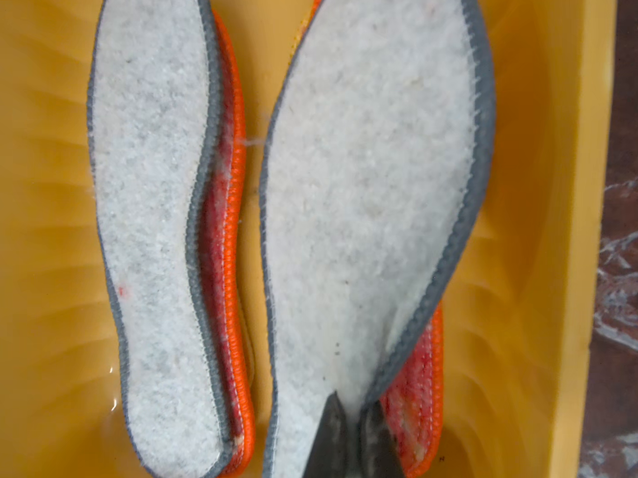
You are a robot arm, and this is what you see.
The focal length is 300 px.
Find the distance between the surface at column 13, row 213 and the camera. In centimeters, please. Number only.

16.6

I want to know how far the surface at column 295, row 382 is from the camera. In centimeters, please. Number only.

10.5

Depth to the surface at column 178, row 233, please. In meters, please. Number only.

0.152

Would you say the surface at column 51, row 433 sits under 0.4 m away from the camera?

Yes.

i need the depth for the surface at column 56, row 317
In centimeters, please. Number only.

18.4

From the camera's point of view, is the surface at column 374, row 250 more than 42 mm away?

Yes.

